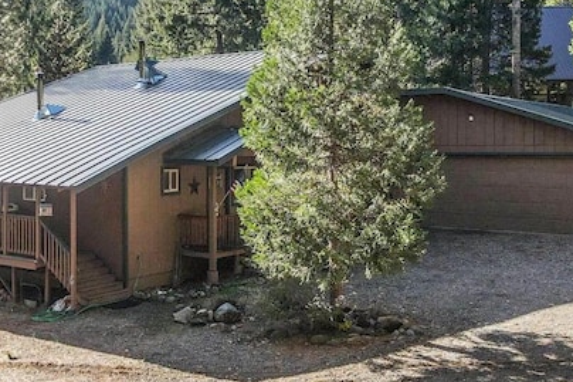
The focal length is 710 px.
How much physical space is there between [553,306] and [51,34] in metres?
32.7

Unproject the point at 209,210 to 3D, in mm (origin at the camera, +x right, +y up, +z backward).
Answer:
(-1579, -402, -14401)

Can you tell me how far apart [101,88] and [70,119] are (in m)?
2.71

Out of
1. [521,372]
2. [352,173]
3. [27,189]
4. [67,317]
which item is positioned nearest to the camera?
[521,372]

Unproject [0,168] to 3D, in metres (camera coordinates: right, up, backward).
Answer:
(-5.45, 0.43, -13.19)

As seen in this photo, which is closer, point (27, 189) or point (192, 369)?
point (192, 369)

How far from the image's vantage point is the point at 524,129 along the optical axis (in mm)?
17932

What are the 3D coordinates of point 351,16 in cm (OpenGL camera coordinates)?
(92, 251, -1013)

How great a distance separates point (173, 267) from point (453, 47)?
646 inches

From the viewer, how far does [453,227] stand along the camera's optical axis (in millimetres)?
19227

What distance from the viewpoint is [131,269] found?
1357cm

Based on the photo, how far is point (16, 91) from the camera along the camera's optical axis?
1137 inches

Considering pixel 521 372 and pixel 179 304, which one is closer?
pixel 521 372

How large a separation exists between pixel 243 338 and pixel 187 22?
2305cm

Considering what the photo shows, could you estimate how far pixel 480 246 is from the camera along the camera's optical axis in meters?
17.1

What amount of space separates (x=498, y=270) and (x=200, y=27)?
67.2 ft

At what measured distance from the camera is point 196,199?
591 inches

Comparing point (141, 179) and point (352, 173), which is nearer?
point (352, 173)

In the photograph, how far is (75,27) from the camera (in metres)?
42.7

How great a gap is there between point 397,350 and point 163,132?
6315 mm

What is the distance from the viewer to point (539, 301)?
12185 millimetres

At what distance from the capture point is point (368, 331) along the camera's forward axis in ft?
34.7

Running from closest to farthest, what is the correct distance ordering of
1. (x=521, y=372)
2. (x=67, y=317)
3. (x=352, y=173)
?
1. (x=521, y=372)
2. (x=352, y=173)
3. (x=67, y=317)
